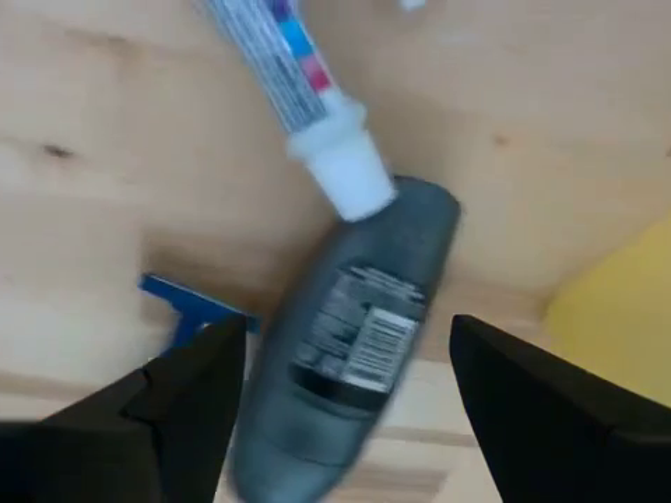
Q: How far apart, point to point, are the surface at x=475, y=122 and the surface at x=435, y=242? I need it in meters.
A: Somewhere around 0.036 meters.
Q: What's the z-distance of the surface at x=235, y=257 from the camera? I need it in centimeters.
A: That's 14.6 centimeters.
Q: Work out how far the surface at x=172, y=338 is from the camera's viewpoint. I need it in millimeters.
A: Its depth is about 157 millimeters.
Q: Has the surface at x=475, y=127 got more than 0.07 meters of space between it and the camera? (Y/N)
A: Y.
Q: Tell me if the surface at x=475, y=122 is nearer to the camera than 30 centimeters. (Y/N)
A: Y.
